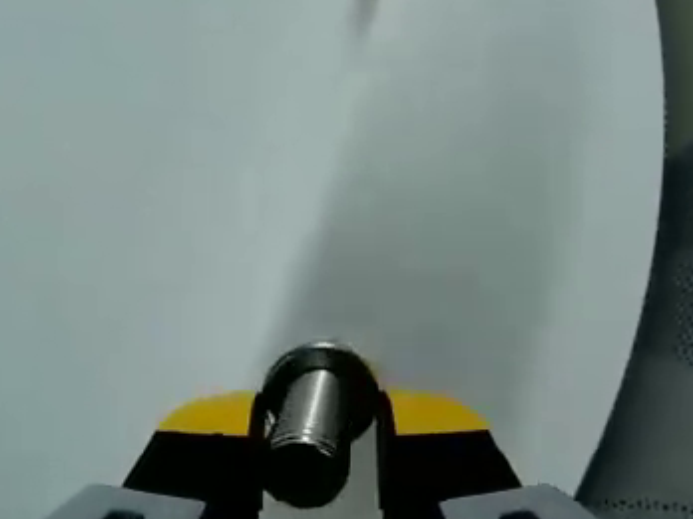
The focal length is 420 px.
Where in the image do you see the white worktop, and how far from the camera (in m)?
(148, 158), 0.150 m

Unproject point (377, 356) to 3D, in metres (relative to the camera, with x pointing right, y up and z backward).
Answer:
(0.011, -0.036, -0.151)

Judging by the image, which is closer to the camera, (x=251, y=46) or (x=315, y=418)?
(x=315, y=418)

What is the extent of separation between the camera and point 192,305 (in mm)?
151

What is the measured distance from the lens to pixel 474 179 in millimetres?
149

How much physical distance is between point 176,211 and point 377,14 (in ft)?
0.37

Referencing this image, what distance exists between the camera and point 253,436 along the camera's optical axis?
3.53 inches

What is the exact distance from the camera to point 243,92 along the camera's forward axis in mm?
150

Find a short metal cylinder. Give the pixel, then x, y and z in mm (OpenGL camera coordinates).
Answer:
[313,418], at (-7, -38, -95)

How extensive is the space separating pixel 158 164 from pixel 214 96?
0.04 metres

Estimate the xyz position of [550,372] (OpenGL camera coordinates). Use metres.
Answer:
(0.081, -0.047, -0.150)

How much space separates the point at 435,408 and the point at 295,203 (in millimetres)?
87

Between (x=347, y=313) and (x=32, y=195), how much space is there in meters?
0.15

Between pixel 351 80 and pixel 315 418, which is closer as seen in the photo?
pixel 315 418

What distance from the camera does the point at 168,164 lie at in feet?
0.49

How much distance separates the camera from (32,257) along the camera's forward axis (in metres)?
0.15

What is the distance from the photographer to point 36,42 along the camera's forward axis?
150 mm

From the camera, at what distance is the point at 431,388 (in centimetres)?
15.1
